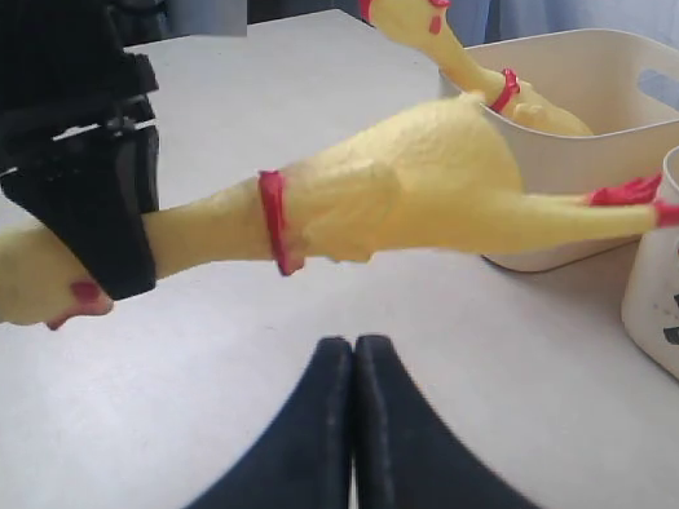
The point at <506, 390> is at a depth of 45.8cm.
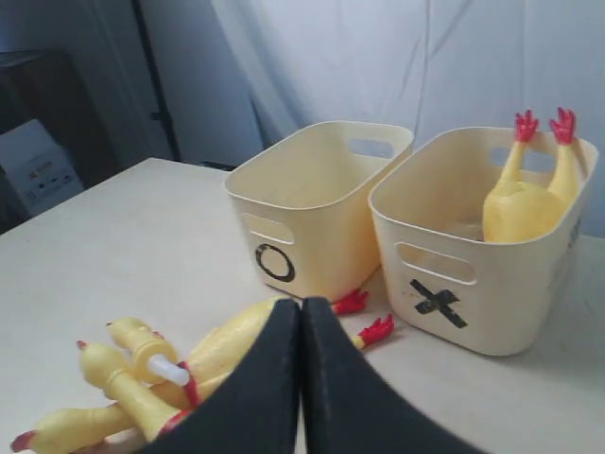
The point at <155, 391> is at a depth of 42.2cm.
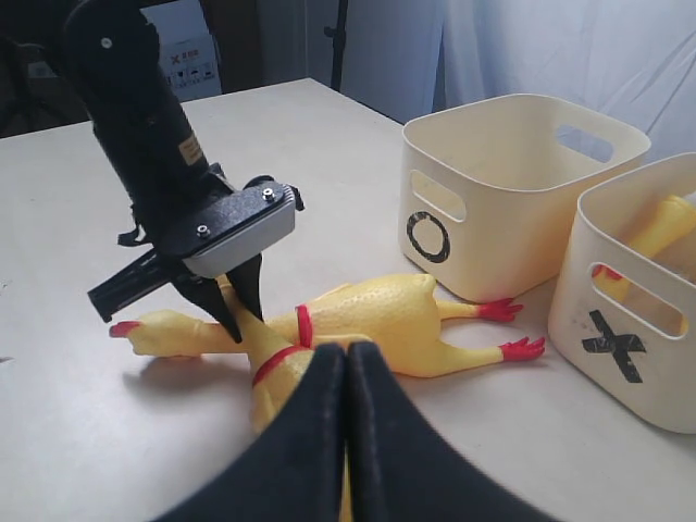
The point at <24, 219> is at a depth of 65.2cm.
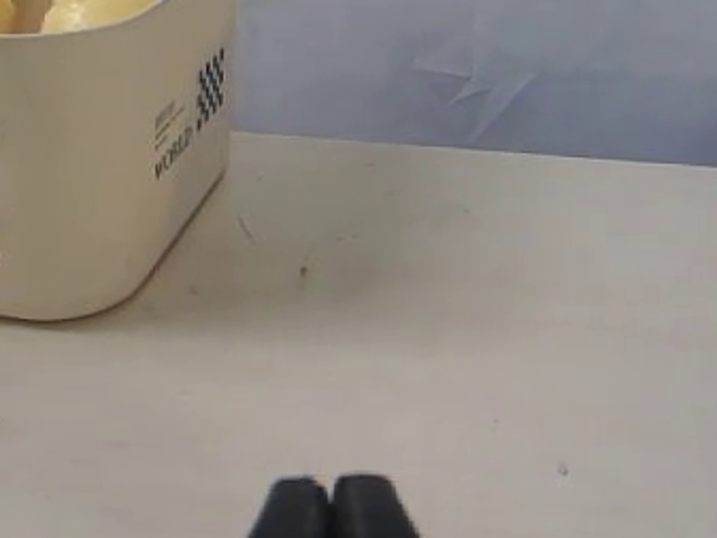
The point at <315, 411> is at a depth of 44.4cm.
